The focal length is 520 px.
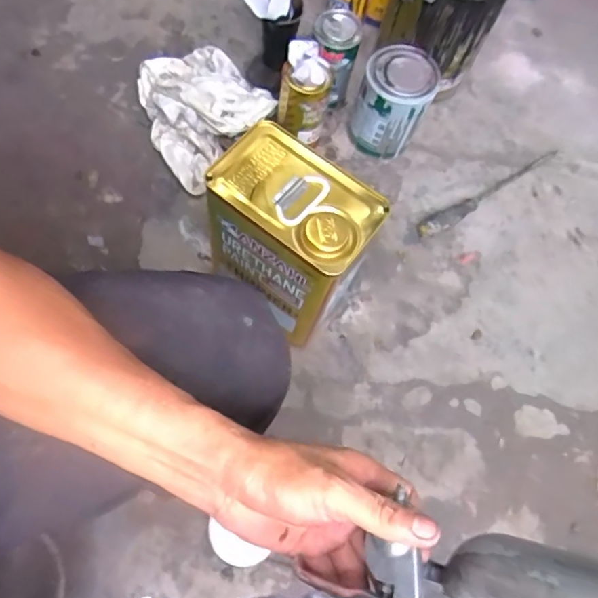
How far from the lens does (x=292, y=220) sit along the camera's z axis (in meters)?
0.50

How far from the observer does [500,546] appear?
0.34 metres

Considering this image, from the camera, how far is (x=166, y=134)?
0.79 m

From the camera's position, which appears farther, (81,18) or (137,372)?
(81,18)

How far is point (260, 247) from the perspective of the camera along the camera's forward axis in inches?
20.70

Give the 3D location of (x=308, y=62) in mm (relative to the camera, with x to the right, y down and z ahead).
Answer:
(12, -314, 684)

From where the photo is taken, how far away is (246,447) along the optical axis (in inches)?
12.87

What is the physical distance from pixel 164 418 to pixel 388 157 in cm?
62.2

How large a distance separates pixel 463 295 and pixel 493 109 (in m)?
0.35

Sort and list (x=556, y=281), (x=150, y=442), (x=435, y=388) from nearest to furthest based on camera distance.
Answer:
(x=150, y=442)
(x=435, y=388)
(x=556, y=281)

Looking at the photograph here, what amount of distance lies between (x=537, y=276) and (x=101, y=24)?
84.1 cm

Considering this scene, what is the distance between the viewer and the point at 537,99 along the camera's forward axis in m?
0.90

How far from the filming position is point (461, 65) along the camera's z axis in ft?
2.67

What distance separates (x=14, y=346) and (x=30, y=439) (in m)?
0.09

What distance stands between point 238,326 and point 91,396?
0.13 metres

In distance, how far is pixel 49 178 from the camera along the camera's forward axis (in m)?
0.77

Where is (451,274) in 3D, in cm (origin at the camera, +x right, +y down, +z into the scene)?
(22.4, -3.7, 78.7)

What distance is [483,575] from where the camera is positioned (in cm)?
33.0

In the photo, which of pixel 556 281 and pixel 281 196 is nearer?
pixel 281 196

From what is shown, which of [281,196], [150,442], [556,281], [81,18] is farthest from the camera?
[81,18]

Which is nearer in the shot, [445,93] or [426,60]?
[426,60]

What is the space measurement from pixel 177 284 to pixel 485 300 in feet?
1.64

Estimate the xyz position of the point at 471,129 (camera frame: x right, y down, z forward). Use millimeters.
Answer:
(284, -283, 879)
